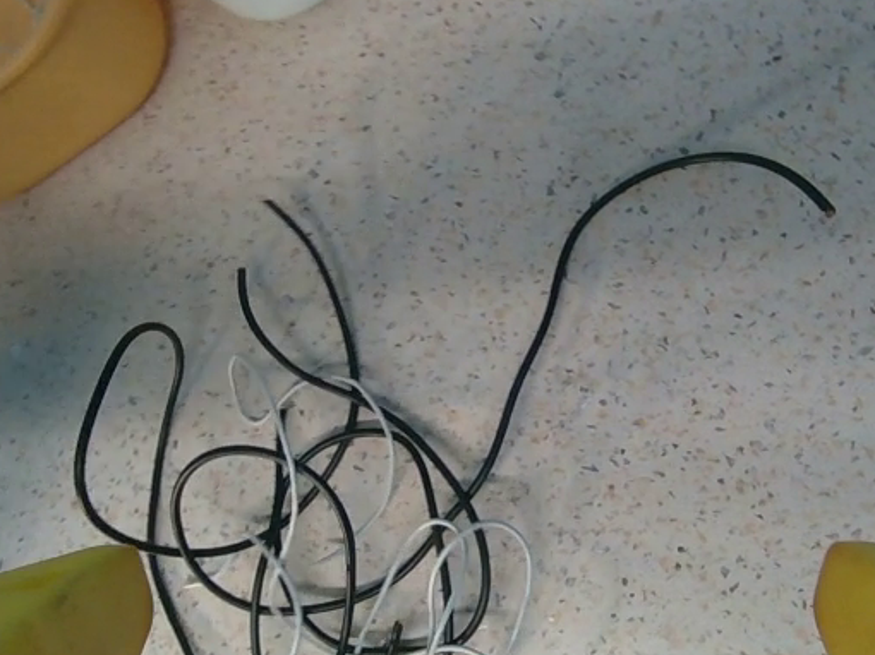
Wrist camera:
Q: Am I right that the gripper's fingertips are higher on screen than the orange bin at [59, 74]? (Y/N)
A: N
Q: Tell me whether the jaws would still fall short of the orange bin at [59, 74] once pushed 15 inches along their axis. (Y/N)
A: N
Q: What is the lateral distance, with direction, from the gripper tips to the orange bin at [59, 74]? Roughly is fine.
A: 6 inches to the left
